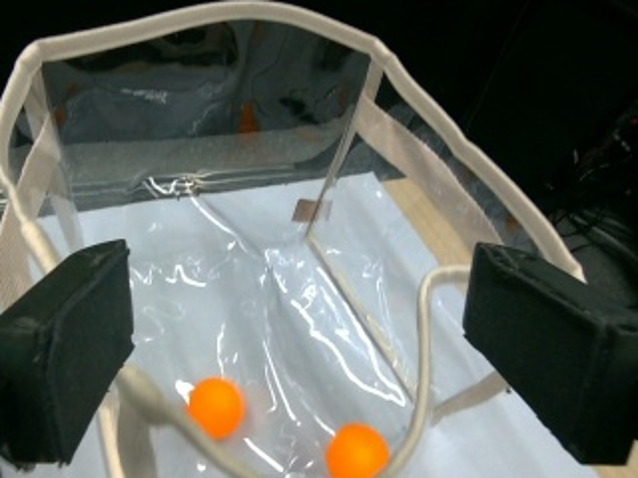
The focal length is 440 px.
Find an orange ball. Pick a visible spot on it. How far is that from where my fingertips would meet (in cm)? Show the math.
Where the fingertips would meet: pixel (296, 263), depth ≈ 11.2 cm
Orange ball: pixel (357, 453), depth ≈ 26.6 cm
Ahead = object depth − fingertip depth = 26.6 − 11.2 = 15.4 cm
Right of the fingertips ≈ 5.0 cm
Down from the fingertips ≈ 12.6 cm
Straight-line distance = √(ahead² + right² + down²) = √(15.4² + 5.0² + 12.6²) = 20.5 cm
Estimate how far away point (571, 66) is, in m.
1.180
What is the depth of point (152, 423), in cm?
11.3
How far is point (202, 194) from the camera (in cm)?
43.7
